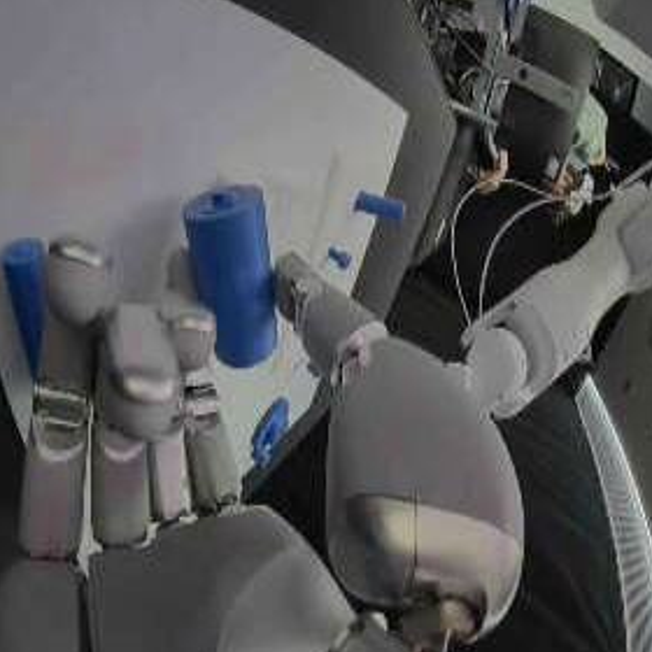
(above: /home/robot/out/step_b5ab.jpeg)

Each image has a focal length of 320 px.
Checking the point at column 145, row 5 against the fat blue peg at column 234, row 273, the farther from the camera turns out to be the fat blue peg at column 234, row 273.
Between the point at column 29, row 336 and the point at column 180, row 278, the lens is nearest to the point at column 29, row 336.
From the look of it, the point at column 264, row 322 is 0.145 metres from the camera.
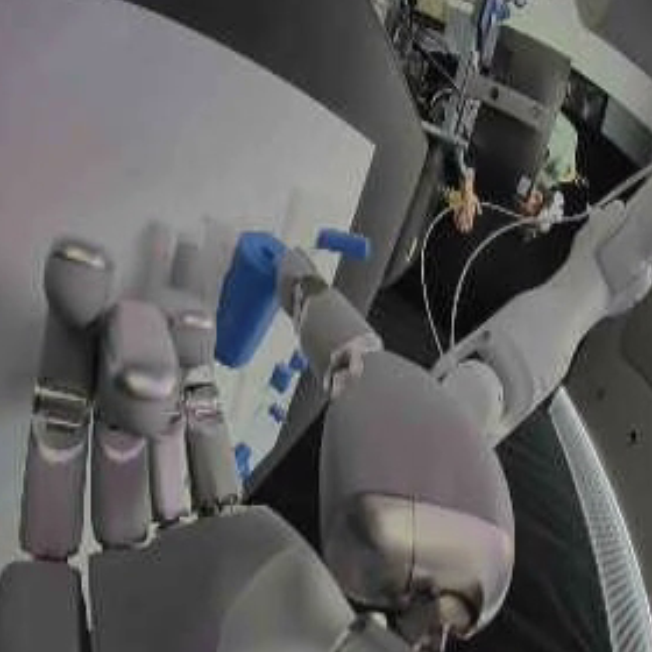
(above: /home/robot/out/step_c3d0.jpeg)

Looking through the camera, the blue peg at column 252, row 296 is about 0.158 metres away.
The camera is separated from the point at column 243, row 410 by 0.291 metres.
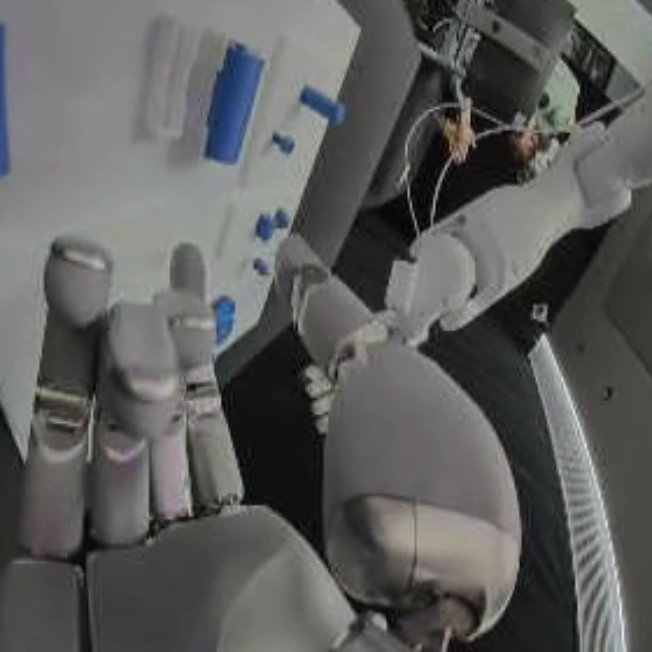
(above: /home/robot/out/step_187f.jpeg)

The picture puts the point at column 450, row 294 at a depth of 0.363 metres.
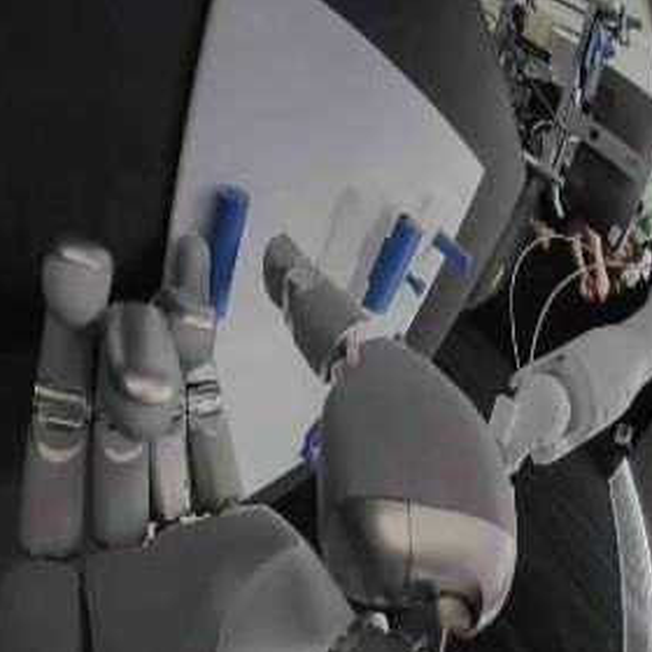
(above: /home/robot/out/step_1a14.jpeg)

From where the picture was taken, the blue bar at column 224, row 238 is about 0.122 metres away.
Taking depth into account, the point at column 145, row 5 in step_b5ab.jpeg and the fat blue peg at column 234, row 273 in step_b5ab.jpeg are 0.091 metres apart.
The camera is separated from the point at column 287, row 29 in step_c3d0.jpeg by 0.138 metres.
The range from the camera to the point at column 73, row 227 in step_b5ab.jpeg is 0.086 metres.
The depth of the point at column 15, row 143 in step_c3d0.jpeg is 0.052 metres.
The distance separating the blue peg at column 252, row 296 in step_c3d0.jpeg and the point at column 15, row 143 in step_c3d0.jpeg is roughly 0.120 metres.
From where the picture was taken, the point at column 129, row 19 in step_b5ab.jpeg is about 0.071 metres away.
